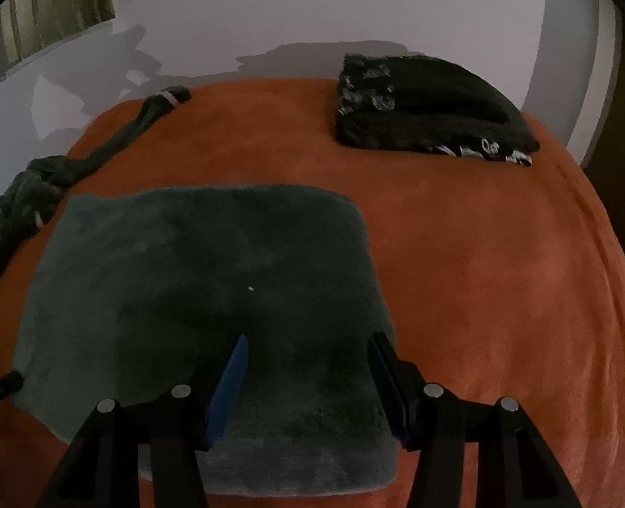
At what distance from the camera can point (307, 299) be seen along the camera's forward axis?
157 millimetres

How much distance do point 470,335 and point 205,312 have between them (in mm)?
214

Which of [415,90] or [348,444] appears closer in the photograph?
[348,444]

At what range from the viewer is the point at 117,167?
0.410m

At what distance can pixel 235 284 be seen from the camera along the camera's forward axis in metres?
0.163

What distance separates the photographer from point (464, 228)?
0.270 m

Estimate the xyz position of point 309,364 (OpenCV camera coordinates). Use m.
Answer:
(-0.002, 0.059, 0.136)

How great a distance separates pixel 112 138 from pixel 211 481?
2.215ft

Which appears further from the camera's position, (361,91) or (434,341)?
(361,91)

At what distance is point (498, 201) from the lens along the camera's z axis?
29.8 centimetres

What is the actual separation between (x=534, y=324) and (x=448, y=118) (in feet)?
1.012

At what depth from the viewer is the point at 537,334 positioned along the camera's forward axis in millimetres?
189

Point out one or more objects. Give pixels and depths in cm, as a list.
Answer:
- long sleeve [132,133]: 47.0 cm
- folded dark green fleece garment [203,287]: 16.1 cm
- orange blanket [483,278]: 23.2 cm

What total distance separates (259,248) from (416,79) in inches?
15.90

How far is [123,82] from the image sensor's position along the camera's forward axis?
67.2 centimetres

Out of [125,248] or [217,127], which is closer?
[125,248]

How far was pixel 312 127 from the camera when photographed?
0.410 metres

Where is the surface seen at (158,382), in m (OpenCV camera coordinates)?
(-0.091, 0.075, 0.128)
